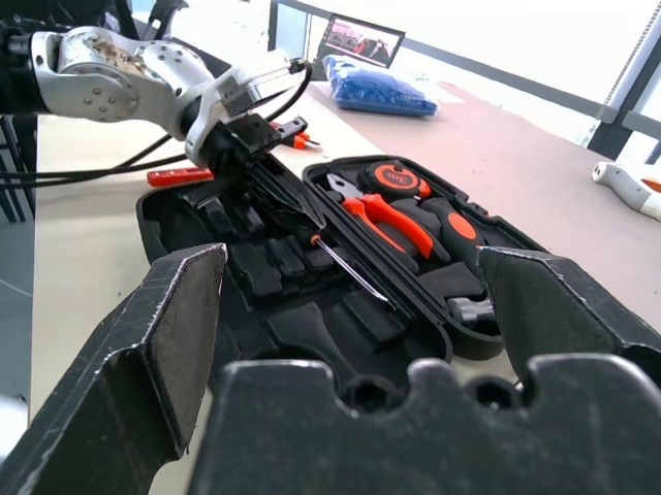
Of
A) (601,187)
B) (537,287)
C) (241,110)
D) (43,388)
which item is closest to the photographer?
(537,287)

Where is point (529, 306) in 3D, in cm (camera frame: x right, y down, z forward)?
(4.0, 1.2, 8.0)

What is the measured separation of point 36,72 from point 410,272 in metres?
0.30

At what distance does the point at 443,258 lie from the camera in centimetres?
32.0

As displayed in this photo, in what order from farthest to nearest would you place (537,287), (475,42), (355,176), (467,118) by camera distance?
(475,42), (467,118), (355,176), (537,287)

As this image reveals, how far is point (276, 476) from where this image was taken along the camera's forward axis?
41 millimetres

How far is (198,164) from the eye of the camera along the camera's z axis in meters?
0.32

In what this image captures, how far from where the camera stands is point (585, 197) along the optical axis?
519mm

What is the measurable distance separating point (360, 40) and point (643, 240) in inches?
31.73

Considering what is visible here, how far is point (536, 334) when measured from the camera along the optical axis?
77 mm

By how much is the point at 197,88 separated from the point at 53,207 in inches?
6.29

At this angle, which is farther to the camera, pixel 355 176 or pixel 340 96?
pixel 340 96

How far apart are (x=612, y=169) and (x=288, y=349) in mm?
527

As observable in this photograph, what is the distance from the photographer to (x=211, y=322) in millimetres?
90

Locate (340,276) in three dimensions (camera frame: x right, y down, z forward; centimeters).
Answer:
(1.1, 2.3, 29.6)

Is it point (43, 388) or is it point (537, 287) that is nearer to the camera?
point (537, 287)

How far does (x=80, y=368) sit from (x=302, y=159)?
44.6cm

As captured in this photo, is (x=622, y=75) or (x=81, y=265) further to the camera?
(x=622, y=75)

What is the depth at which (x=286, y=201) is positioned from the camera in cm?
31.3

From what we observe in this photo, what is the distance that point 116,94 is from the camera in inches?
11.87

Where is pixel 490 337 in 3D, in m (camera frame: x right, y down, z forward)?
(0.104, 0.059, 0.256)

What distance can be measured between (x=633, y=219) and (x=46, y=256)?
607 mm

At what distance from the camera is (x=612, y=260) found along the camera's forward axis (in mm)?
402
